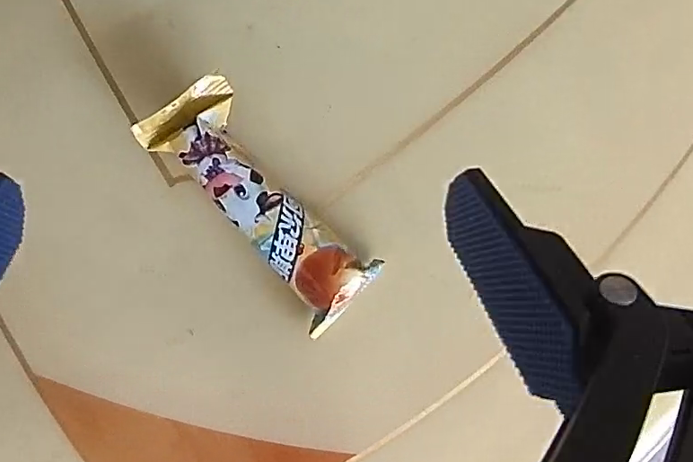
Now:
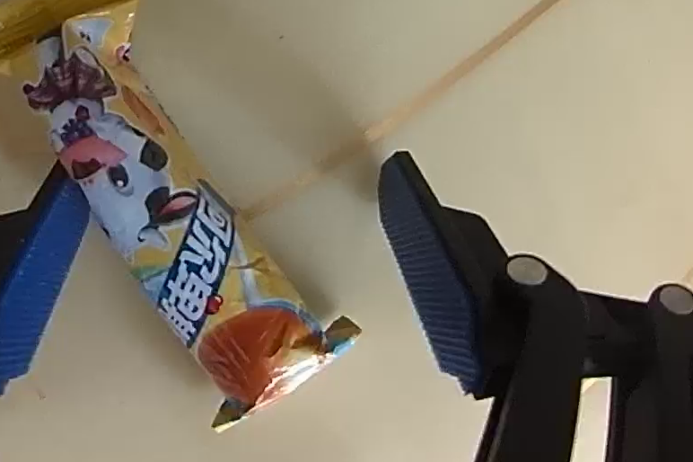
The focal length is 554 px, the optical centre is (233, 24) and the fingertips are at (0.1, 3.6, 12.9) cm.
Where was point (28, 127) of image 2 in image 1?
[178, 170]
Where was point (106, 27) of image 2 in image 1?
[216, 115]
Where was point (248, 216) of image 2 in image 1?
[313, 208]
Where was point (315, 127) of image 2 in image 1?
[354, 151]
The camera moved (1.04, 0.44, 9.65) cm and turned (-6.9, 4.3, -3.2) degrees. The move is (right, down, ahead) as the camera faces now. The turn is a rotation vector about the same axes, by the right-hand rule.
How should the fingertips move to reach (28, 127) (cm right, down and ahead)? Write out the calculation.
Match in image 1: (178, 170)
Lens distortion: too large to triangulate
Depth by eye ≈ 12.7 cm
Right of the camera ≈ -5.0 cm
Down from the camera ≈ 2.5 cm
From the fingertips = (right, down, depth) − fingertips = (-5.0, 2.5, 12.7) − (0.1, 3.6, 12.9) = (-5.1, -1.1, -0.2) cm
Is that point where the fingertips would close? no
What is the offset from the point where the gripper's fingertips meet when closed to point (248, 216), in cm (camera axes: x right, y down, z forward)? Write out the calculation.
Match in image 1: (313, 208)
Lens distortion: too large to triangulate
Depth by eye ≈ 12.1 cm
Right of the camera ≈ 0.4 cm
Down from the camera ≈ 4.4 cm
From the fingertips = (right, down, depth) − fingertips = (0.4, 4.4, 12.1) − (0.1, 3.6, 12.9) = (0.3, 0.8, -0.8) cm
Is that point where the fingertips would close? yes
